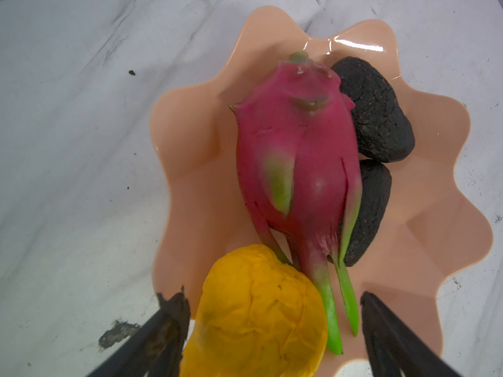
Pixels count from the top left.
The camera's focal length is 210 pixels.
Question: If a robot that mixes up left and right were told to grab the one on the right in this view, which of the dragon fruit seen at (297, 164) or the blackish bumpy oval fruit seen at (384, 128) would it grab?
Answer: the dragon fruit

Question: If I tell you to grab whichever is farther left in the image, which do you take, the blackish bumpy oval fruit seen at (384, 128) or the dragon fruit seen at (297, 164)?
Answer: the dragon fruit

